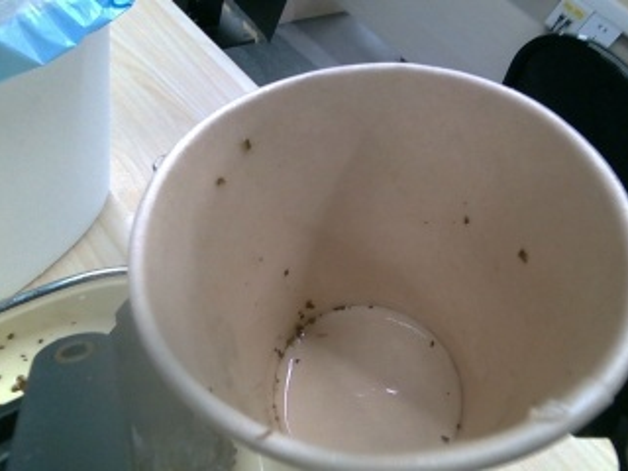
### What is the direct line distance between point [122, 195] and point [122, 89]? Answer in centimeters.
12.9 cm

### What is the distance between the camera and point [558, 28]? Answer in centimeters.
114.8 cm

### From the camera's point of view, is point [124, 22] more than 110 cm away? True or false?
False

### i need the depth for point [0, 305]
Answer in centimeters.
15.1 cm

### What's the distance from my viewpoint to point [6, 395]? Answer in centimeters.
15.9 cm

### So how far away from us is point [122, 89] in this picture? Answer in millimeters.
409 mm

